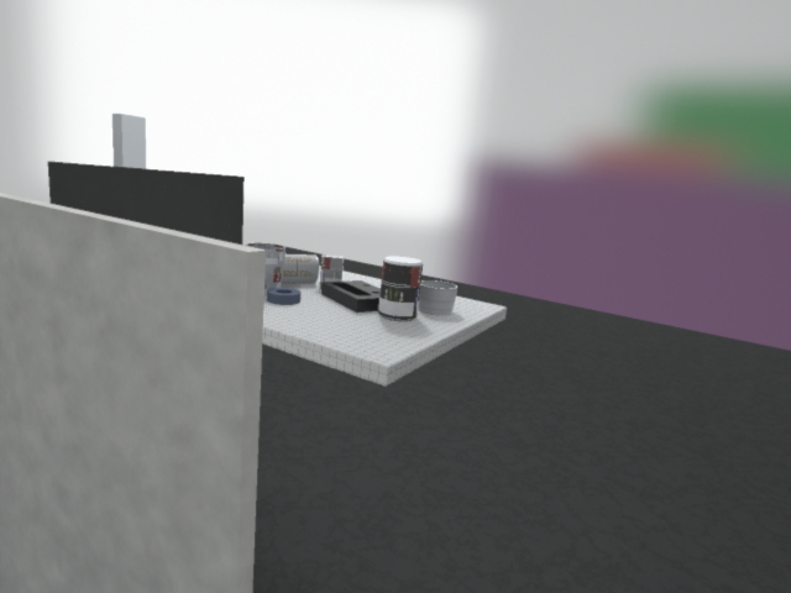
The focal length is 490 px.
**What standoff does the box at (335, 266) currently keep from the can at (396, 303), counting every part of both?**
approx. 0.17 metres

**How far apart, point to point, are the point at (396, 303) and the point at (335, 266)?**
approx. 0.24 metres

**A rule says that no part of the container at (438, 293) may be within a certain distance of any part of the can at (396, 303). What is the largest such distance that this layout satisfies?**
approx. 0.03 metres

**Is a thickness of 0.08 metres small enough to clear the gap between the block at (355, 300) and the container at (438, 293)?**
no

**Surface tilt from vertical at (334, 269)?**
approx. 0 deg

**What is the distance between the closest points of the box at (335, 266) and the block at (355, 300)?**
approx. 0.02 metres

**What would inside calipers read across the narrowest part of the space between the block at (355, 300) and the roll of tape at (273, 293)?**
approx. 0.07 metres

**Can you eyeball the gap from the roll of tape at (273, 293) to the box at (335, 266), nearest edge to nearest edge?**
approx. 0.11 metres

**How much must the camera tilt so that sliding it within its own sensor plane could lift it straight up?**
approx. 13 deg

